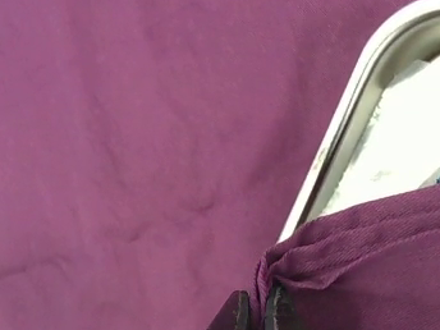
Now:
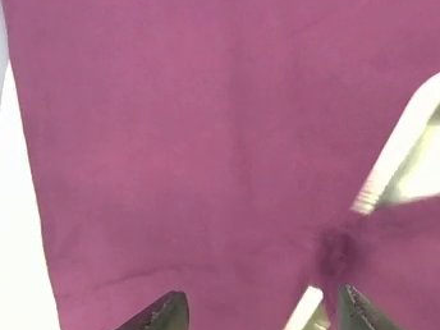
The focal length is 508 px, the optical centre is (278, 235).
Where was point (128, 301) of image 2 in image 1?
[5, 304]
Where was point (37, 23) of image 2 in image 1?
out of view
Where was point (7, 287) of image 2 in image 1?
out of view
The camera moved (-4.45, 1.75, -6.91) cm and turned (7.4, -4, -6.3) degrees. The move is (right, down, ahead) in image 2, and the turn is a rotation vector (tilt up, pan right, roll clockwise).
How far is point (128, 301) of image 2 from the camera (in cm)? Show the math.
Same point in image 1: (5, 304)
Lens distortion: small
Without the rotation = (5, 304) rotated by (-7.4, 4, 6.3) degrees = (34, 340)
Disparity in x = 34 - 128 = -94 px
Pixels from centre = 34 - 278 = -244 px
Depth = (focal length × move right - pixels from centre × move ahead) / disparity = (508 × (-4.45) - (-244) × (-6.91)) / (-94) = (-2260.6 - 1686.04) / (-94) = -3946.64 / (-94) = 42.0 cm
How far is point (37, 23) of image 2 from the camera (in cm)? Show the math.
Same point in image 1: out of view, so can't triangulate
Depth ≈ 45.4 cm
